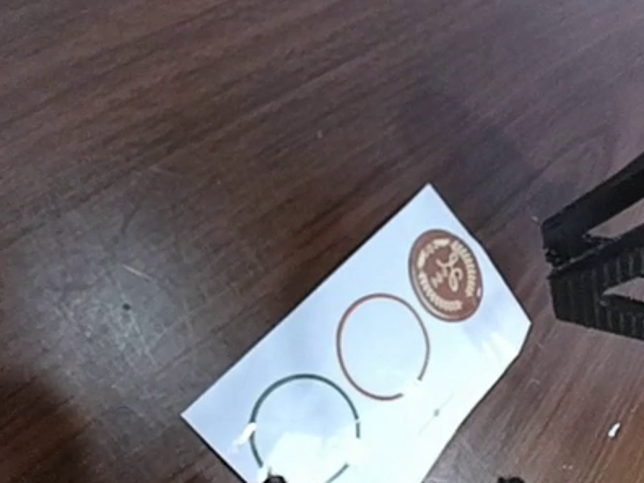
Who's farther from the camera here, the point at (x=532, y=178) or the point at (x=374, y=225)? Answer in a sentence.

As for the point at (x=532, y=178) and the point at (x=374, y=225), the farther away is the point at (x=532, y=178).

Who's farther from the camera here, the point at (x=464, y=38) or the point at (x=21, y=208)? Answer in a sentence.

As for the point at (x=464, y=38) and the point at (x=21, y=208), the farther away is the point at (x=464, y=38).

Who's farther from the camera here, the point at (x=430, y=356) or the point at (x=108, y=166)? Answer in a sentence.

As for the point at (x=430, y=356) and the point at (x=108, y=166), the farther away is the point at (x=430, y=356).

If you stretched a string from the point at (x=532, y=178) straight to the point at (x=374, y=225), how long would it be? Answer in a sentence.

Measured in 3D, the distance from the point at (x=532, y=178) to the point at (x=374, y=225) is 3.4 inches.

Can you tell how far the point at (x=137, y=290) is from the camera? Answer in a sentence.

The point at (x=137, y=290) appears at a camera distance of 5.4 inches.

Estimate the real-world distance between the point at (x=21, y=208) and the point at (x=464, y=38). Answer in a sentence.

The point at (x=464, y=38) lies at a distance from the point at (x=21, y=208) of about 7.4 inches.

